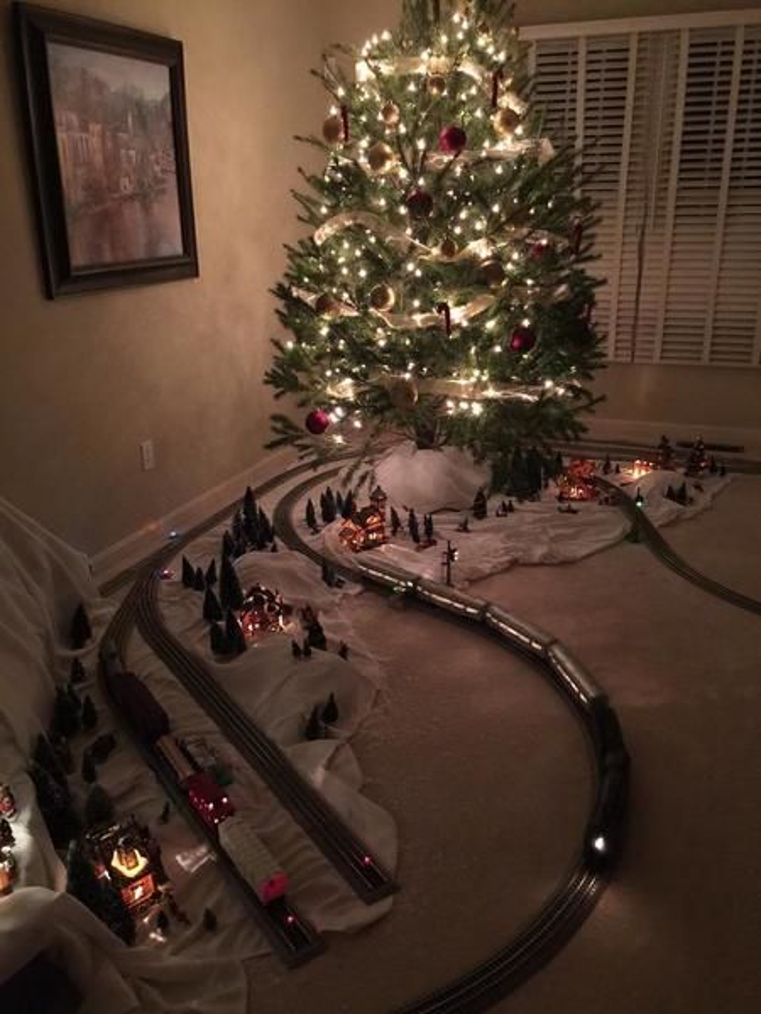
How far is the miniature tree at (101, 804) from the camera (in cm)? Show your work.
Edge pixels: (98, 785), (98, 828)
Actual span ≈ 10.2 cm
Span in pixels = 828 − 785 = 43 px
Focal length ≈ 830 px
Depth = focal length × actual span / span in pixels = 830 × 10.2 / 43 = 196.9 cm
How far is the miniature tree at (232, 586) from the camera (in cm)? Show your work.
Edge pixels: (224, 556), (233, 611)
Actual span ≈ 20.2 cm
Span in pixels = √((233 − 224)² + (611 − 556)²) = 56 px
Depth = focal length × actual span / span in pixels = 830 × 20.2 / 56 = 299.4 cm
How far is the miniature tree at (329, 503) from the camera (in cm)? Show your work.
Edge pixels: (325, 488), (331, 523)
Actual span ≈ 16.4 cm
Span in pixels = √((331 − 325)² + (523 − 488)²) = 36 px
Depth = focal length × actual span / span in pixels = 830 × 16.4 / 36 = 378.1 cm
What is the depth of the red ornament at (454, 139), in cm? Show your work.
Edge pixels: (453, 125), (453, 155)
Actual span ≈ 11.0 cm
Span in pixels = 155 − 125 = 30 px
Depth = focal length × actual span / span in pixels = 830 × 11.0 / 30 = 304.3 cm
